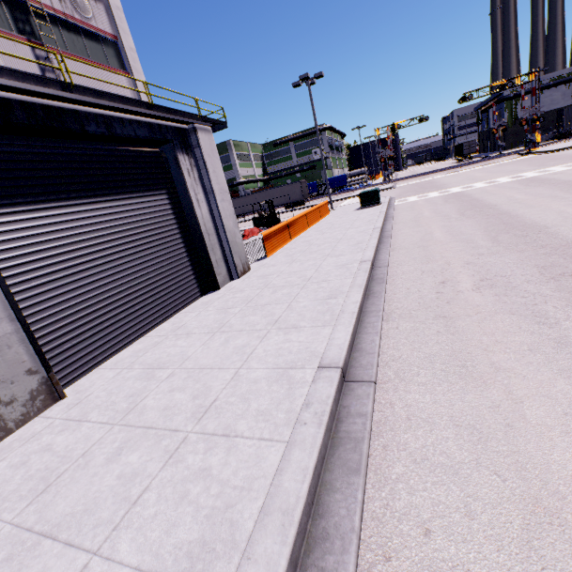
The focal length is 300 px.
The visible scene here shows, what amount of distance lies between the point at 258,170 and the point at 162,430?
243 ft

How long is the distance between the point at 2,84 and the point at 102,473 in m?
5.71

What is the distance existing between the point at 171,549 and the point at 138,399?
2.53m

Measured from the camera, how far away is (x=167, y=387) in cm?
458

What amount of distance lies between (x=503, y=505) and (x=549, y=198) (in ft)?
44.6

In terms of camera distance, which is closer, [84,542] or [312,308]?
[84,542]

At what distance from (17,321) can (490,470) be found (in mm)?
6260

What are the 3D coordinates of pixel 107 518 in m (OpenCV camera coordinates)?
(-1.60, 2.08, 2.69)

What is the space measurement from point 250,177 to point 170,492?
229 ft

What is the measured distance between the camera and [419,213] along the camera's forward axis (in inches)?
607

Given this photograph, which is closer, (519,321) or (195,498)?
(195,498)

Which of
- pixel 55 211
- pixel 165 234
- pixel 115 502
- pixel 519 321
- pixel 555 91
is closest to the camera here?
pixel 115 502

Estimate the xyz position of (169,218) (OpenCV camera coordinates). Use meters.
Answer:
(-3.19, -1.85, 8.18)

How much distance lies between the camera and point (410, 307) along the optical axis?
18.9ft

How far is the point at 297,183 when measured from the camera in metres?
43.3

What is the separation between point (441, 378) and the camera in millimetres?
3759

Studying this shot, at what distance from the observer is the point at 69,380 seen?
5.43 m

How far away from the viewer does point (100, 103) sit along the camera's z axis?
235 inches

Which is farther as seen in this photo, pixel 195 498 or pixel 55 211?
pixel 55 211

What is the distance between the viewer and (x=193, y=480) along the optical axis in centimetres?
286

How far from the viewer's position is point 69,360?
5.48m

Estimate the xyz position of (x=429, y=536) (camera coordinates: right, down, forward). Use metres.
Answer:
(1.06, 1.84, 2.23)

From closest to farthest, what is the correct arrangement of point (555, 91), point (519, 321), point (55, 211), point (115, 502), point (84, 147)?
1. point (115, 502)
2. point (519, 321)
3. point (55, 211)
4. point (84, 147)
5. point (555, 91)
